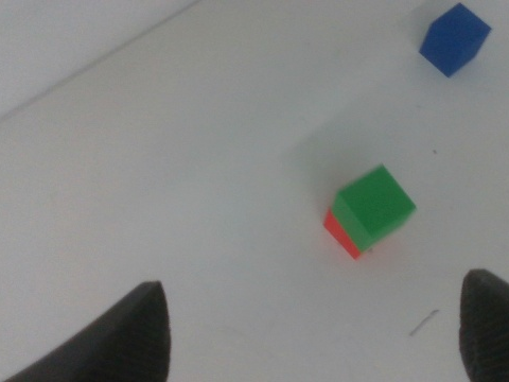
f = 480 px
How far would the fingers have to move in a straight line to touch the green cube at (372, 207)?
287 millimeters, roughly.
